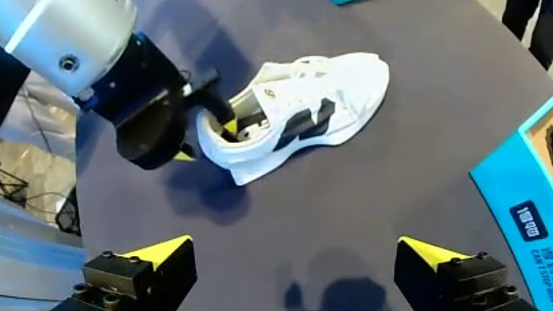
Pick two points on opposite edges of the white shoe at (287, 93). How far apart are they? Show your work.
Actual size: about 12.7 cm
Opposite edges: (275, 62), (310, 147)
Apparent size = sqrt((310 - 275)^2 + (147 - 62)^2) = 92 px
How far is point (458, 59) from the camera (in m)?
0.446
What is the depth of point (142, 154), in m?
0.204
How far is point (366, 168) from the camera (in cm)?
38.7
